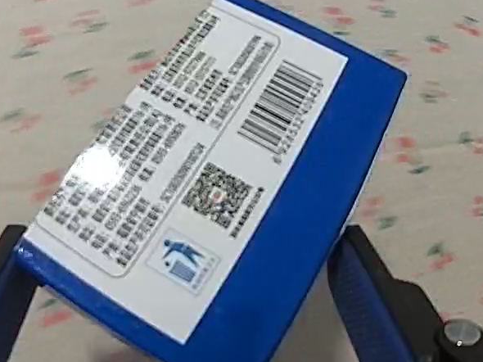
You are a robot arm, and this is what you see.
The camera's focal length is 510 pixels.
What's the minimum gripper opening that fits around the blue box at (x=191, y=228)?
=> 5.6 centimeters or so.
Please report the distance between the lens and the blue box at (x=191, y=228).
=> Its depth is about 10.2 centimeters.
